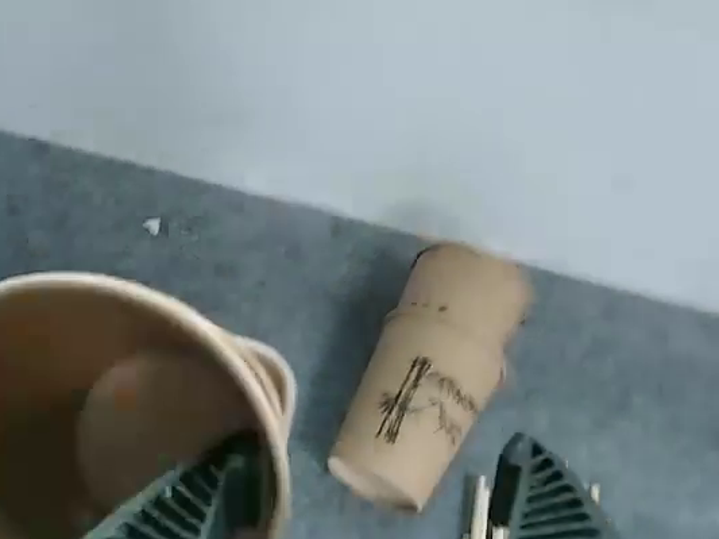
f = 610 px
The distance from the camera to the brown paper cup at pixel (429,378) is 0.307 meters.
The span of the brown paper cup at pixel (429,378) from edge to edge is 0.058 meters.
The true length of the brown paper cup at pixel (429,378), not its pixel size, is 0.101 meters.
